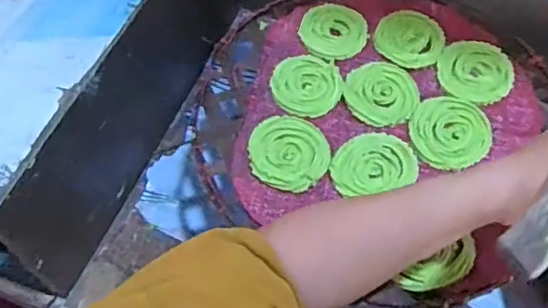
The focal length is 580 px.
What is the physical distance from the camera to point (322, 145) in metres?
0.578

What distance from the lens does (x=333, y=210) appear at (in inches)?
17.25

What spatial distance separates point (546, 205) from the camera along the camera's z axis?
1.046ft

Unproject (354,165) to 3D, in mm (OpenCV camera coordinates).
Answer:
(79, 11, 565)

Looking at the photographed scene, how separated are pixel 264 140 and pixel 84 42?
0.221 metres

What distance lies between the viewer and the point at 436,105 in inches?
23.66

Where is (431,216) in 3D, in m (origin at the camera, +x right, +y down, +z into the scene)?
(0.113, 0.044, 0.410)

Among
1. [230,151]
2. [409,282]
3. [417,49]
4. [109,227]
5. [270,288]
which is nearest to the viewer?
[270,288]

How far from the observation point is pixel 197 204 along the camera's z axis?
2.563ft

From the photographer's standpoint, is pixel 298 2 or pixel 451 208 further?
pixel 298 2

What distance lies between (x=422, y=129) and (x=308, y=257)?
23.1 centimetres

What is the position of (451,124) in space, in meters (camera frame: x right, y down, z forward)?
(0.182, -0.030, 0.586)

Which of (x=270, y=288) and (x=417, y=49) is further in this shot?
(x=417, y=49)

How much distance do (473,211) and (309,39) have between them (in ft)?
1.030

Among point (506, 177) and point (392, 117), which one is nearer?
point (506, 177)

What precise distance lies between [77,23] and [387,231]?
0.408 meters

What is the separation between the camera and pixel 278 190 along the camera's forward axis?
21.80 inches

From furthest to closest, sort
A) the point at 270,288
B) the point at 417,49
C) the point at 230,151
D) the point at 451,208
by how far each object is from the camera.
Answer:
1. the point at 417,49
2. the point at 230,151
3. the point at 451,208
4. the point at 270,288

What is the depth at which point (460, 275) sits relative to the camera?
0.505 meters

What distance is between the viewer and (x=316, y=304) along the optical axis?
0.421 meters

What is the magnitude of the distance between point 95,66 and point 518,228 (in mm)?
441

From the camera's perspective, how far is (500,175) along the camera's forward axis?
0.400m

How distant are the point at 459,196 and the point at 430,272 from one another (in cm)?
12.1
